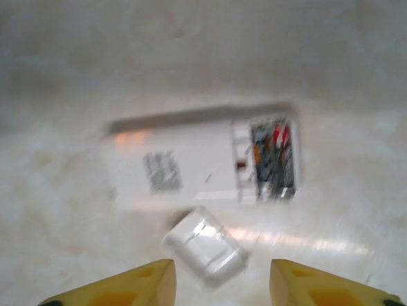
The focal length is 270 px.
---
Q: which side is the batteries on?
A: right
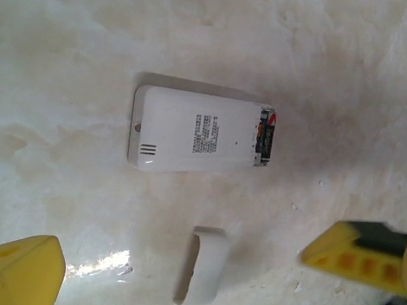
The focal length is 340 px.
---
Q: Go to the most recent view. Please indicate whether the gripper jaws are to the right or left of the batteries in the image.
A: left
